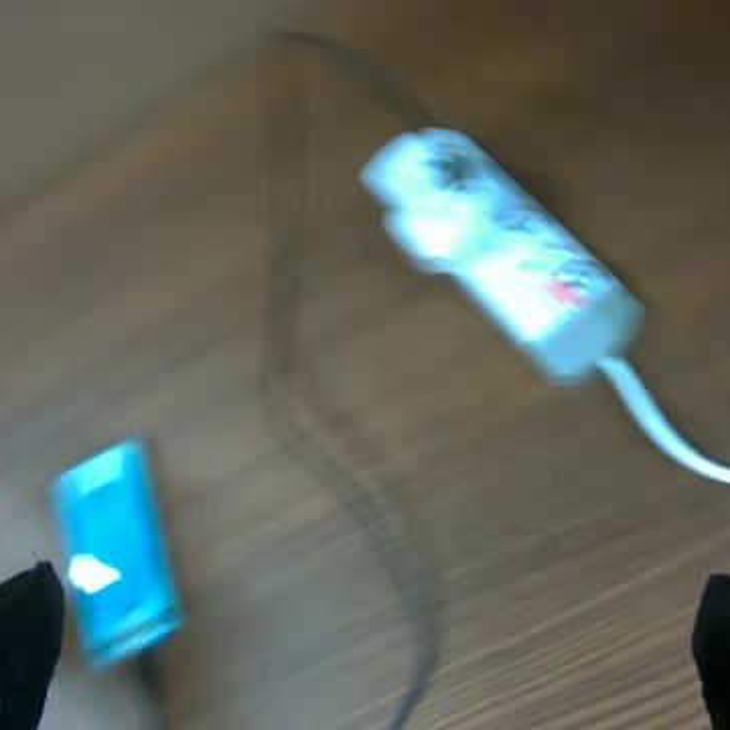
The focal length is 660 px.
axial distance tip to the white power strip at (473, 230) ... 337 mm.
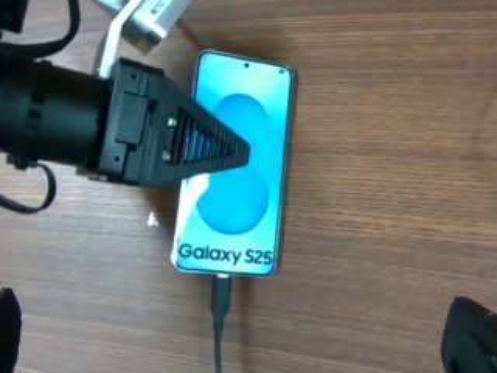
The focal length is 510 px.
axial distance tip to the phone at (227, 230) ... 205 mm.
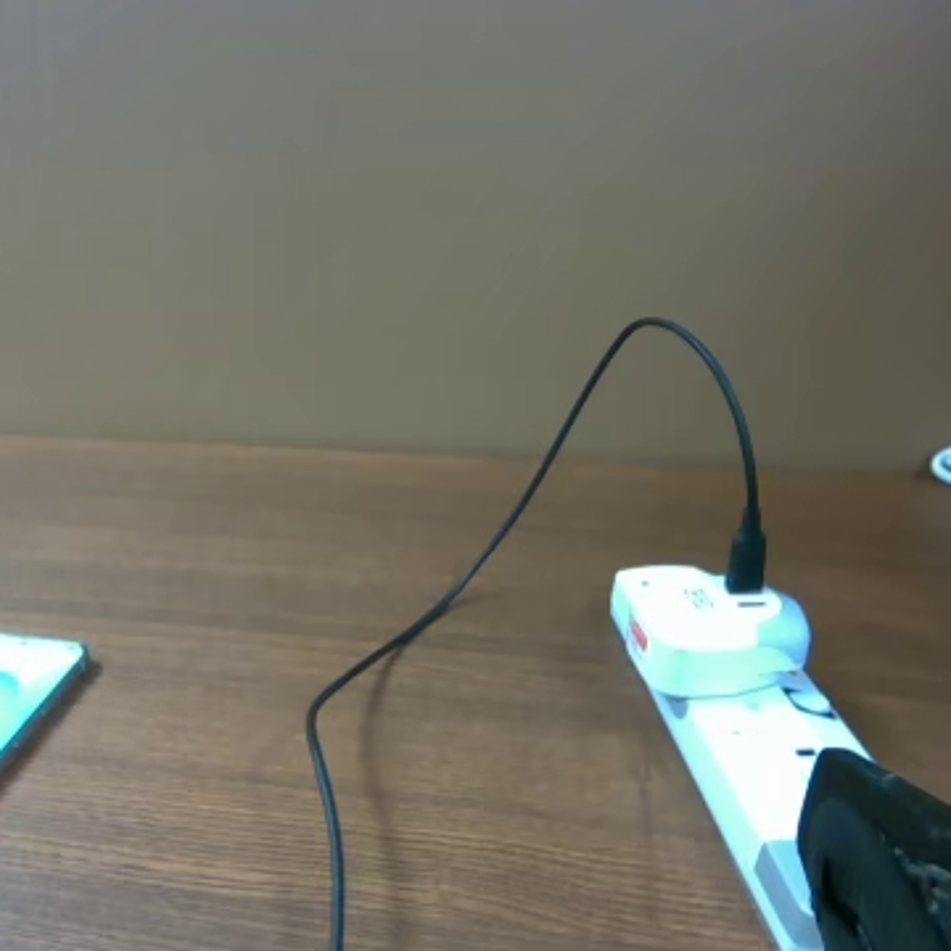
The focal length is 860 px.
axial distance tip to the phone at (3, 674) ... 245 mm.
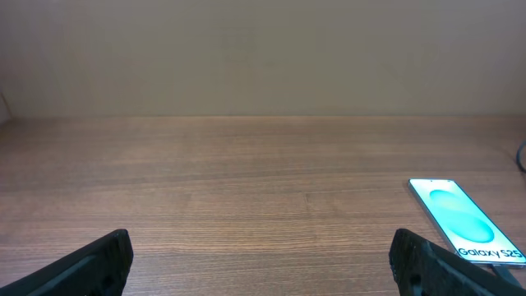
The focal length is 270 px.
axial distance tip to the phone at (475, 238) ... 161 mm.
